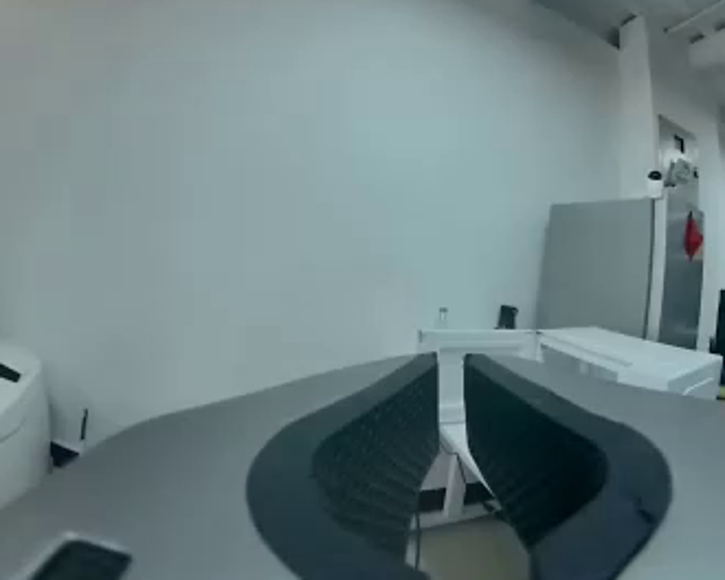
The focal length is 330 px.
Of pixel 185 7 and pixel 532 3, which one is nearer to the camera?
pixel 185 7

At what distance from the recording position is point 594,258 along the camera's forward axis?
109.0cm

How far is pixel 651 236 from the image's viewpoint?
853 millimetres

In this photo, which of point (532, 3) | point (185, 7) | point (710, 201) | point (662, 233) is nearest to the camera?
point (662, 233)

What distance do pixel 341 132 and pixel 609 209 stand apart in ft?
3.637

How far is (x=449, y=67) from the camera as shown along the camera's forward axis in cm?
124.0

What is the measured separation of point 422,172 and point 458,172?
0.540 feet

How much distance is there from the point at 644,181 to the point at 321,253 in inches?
68.38

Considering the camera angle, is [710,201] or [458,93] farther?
[710,201]

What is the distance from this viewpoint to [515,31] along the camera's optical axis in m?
1.256

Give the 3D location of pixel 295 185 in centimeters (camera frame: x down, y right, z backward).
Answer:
(-37.8, -26.2, -123.6)

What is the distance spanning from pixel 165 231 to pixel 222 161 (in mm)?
328

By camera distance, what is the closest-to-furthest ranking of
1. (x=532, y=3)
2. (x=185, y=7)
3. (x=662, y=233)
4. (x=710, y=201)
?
(x=662, y=233)
(x=185, y=7)
(x=532, y=3)
(x=710, y=201)

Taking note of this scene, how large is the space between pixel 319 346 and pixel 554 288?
0.988m

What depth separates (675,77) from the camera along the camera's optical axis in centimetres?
123.6

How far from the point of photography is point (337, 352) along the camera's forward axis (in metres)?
1.354

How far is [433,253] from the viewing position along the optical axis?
1.354 m

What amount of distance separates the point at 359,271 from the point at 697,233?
1.352 metres

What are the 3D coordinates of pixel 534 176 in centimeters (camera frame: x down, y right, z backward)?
(-52.2, 82.2, -138.6)

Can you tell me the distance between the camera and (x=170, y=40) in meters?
1.069

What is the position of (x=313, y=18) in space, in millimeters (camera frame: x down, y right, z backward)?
(-1098, -280, -1125)

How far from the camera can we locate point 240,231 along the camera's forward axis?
123.6 cm
